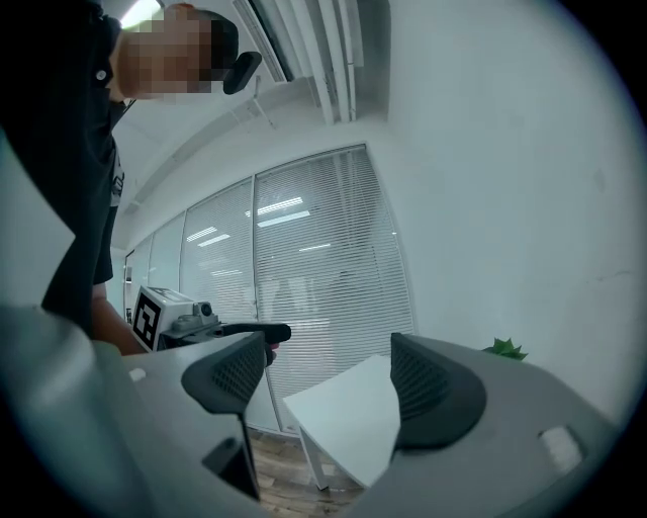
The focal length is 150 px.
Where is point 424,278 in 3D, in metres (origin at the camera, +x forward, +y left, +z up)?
(0.889, -0.665, -0.144)

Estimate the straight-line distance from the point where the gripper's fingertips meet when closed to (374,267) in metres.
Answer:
0.957

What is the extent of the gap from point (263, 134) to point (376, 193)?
1595 mm

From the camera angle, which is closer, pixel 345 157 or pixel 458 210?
pixel 458 210

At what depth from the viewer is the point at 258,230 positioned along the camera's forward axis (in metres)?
1.250

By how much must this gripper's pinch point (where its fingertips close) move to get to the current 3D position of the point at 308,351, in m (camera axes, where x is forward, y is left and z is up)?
(0.862, 0.087, -0.609)

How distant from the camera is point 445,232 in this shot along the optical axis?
839mm

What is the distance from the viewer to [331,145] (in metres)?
1.255

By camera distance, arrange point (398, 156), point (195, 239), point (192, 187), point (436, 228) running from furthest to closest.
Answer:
point (192, 187) → point (195, 239) → point (398, 156) → point (436, 228)

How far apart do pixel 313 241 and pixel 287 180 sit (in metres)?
0.659

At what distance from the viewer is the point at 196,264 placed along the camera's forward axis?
4.436 ft

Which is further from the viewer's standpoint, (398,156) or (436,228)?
(398,156)

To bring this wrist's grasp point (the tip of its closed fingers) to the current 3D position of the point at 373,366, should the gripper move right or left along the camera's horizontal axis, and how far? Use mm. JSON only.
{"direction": "right", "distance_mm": 284}

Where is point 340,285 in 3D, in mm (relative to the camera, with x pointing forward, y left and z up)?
(1018, -121, -197)

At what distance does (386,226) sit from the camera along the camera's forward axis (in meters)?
1.030

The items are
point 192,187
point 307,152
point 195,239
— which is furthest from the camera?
point 192,187

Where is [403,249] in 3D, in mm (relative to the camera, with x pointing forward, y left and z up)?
(962, -551, 49)

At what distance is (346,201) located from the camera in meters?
1.132

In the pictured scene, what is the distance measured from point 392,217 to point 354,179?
441mm

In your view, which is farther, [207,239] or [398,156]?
[207,239]

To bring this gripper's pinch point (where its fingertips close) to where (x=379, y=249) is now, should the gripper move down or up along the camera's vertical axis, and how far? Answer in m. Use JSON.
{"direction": "up", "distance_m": 0.103}

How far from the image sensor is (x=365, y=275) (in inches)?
39.26

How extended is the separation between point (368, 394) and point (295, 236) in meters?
1.060

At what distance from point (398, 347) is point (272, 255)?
1180 millimetres

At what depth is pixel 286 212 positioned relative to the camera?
122.4 centimetres

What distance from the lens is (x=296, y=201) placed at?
1.225 m

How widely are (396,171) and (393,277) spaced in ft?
2.759
